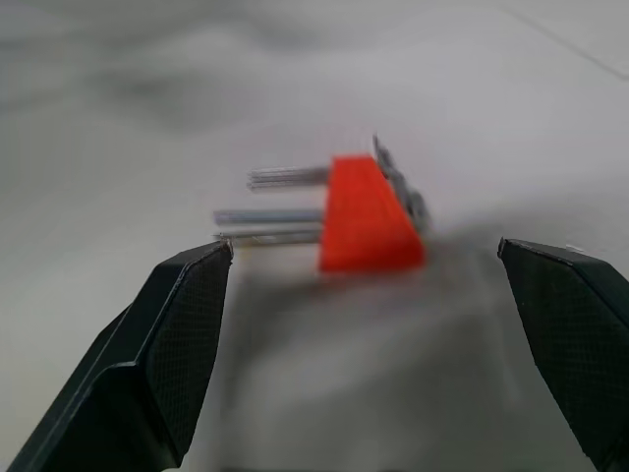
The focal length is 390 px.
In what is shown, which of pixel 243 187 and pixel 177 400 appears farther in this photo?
pixel 243 187

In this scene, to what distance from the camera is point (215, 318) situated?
8.5cm

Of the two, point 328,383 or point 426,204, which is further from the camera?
point 426,204

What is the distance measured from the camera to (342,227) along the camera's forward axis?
10.9cm

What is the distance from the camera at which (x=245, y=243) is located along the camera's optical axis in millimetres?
123

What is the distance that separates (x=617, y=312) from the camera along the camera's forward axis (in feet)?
0.20

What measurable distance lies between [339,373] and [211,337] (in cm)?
3.5

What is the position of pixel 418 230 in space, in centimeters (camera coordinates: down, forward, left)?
(-0.1, 12.6, -3.5)

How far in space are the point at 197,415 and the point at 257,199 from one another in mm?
75

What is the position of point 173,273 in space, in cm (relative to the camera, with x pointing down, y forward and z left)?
(0.7, 7.3, 2.6)

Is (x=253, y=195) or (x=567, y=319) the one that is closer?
(x=567, y=319)

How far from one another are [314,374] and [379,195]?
5.5 centimetres

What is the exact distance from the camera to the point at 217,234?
4.88 inches

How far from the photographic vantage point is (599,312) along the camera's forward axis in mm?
65

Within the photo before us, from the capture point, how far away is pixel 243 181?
0.450 feet

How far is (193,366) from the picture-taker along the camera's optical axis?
0.07 metres

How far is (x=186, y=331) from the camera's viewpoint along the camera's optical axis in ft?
0.23

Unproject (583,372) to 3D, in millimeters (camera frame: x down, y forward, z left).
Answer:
(24, 68, -48)

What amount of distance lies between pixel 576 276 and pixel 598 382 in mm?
18

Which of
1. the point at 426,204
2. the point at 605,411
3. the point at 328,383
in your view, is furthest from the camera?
the point at 426,204

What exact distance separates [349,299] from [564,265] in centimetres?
5.6

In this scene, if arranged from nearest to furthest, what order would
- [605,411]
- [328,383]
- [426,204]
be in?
[605,411] < [328,383] < [426,204]

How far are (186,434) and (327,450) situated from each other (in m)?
0.03
